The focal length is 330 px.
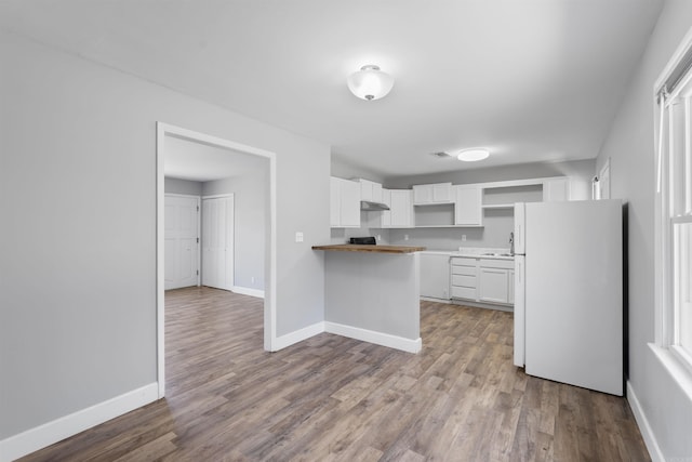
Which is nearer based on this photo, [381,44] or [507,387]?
[381,44]

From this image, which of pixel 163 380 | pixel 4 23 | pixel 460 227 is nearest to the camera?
pixel 4 23

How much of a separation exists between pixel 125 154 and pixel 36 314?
1.15 meters

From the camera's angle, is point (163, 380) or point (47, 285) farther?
point (163, 380)

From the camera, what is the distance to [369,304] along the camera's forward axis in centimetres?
374

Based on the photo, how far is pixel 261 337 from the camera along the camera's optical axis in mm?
3938

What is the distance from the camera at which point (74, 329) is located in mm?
2084

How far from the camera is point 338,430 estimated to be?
6.91ft

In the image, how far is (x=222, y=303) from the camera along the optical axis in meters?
5.77

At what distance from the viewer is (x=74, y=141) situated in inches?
82.3

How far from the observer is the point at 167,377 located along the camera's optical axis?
2854 millimetres

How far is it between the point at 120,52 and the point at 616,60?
10.7ft

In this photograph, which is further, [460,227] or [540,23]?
[460,227]

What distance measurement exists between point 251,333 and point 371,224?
3190 mm

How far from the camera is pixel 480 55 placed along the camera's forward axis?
2145mm

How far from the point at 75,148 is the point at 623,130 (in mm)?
4197

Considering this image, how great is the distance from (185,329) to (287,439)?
2.81 meters

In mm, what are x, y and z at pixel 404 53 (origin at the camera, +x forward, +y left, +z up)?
(2121, -383, 1154)

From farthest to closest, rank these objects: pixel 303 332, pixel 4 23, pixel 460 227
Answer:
pixel 460 227 → pixel 303 332 → pixel 4 23

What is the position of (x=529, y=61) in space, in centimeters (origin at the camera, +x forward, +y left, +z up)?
(221, -124, 115)

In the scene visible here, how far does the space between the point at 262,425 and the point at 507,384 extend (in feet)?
6.53

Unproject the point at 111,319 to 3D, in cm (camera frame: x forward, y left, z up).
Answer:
(225, 162, -61)

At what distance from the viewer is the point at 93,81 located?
85.6 inches
